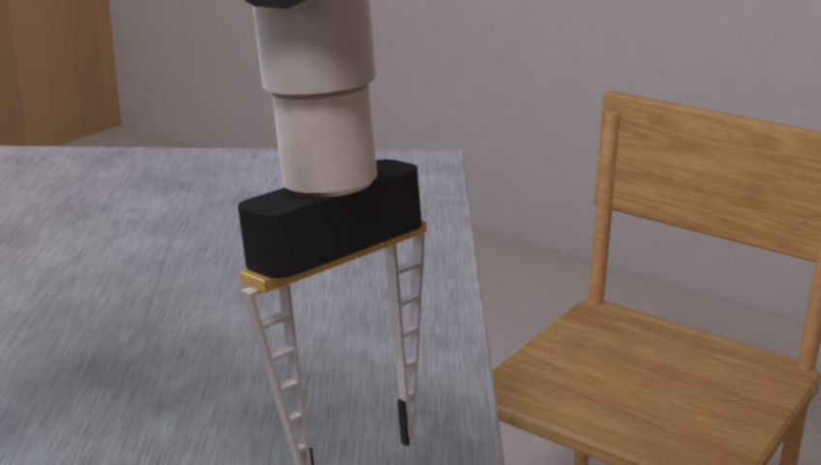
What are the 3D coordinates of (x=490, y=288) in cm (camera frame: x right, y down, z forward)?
(22.2, 15.5, 304.8)

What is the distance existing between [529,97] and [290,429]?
2.741 m

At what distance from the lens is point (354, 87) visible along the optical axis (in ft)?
1.499

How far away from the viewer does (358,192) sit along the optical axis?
0.482m

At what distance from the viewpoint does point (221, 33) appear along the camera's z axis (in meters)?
3.817

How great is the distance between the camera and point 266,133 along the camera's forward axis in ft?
12.619

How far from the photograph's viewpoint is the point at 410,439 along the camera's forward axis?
0.555m

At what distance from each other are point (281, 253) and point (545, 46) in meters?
2.709

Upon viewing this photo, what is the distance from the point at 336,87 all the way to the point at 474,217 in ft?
9.790

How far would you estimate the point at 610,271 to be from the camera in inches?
124.14

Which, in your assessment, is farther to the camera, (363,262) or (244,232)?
(363,262)

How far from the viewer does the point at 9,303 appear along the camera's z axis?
91.1cm

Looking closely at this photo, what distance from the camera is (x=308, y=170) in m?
0.467

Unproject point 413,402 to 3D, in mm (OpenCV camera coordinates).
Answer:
(2, 86, 551)

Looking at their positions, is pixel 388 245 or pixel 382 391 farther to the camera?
pixel 382 391

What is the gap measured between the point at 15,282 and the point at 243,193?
27.0 centimetres

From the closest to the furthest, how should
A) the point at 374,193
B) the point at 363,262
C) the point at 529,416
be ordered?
1. the point at 374,193
2. the point at 363,262
3. the point at 529,416

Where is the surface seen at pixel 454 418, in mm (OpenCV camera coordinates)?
(31, 129, 764)

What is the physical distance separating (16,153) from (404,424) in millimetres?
842

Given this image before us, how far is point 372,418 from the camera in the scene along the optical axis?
2.501 feet

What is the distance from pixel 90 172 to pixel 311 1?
81.0cm

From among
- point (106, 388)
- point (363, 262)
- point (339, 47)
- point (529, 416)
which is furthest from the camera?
point (529, 416)

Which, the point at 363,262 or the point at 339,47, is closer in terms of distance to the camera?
the point at 339,47
